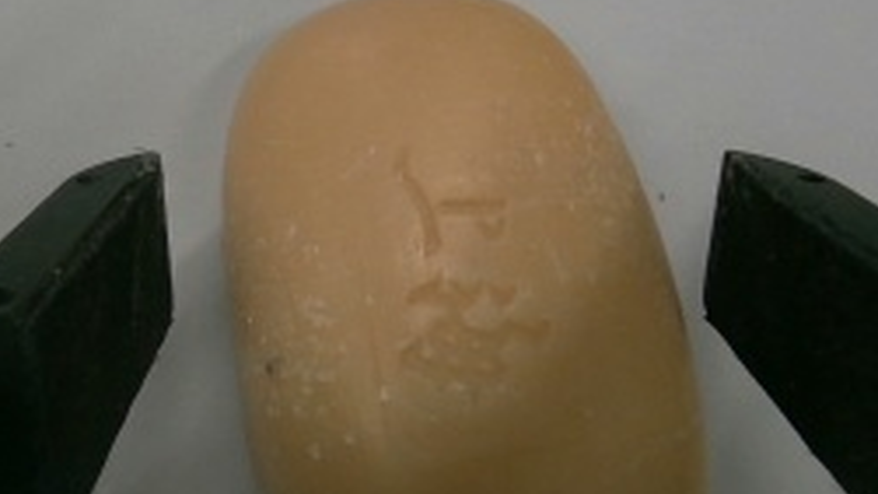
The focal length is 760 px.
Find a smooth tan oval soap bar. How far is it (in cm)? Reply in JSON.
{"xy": [470, 383], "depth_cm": 8.5}
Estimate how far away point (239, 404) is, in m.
0.109
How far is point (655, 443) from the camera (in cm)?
8.6
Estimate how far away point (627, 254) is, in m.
0.095
